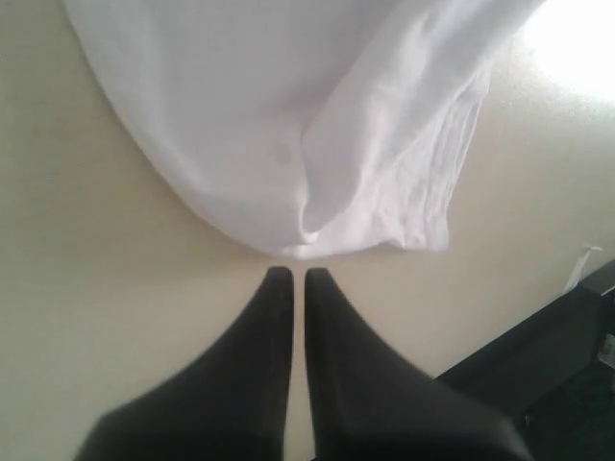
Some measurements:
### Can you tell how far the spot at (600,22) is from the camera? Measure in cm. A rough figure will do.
About 35 centimetres from the camera.

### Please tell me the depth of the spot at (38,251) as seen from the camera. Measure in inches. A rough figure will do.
Around 6 inches.

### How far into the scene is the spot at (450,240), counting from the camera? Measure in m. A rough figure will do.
It's about 0.31 metres away.

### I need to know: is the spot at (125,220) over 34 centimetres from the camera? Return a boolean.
false

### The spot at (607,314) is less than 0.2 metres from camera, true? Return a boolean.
false

